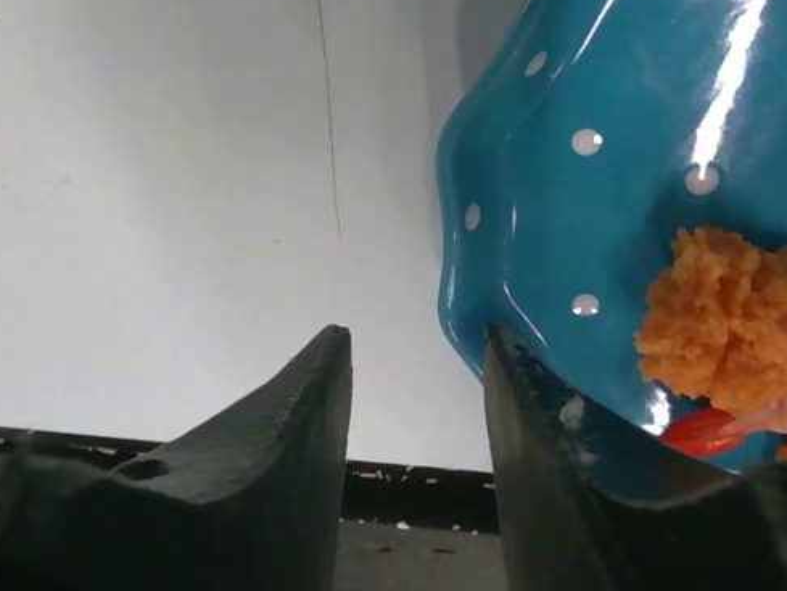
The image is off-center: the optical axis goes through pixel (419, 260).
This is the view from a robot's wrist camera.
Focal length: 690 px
> If the gripper had to move its fingertip point to the food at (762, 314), what x, y, z displacement in inches along the camera axes (x right, y down, z forward) would that be?
(2.9, -0.2, -0.2)
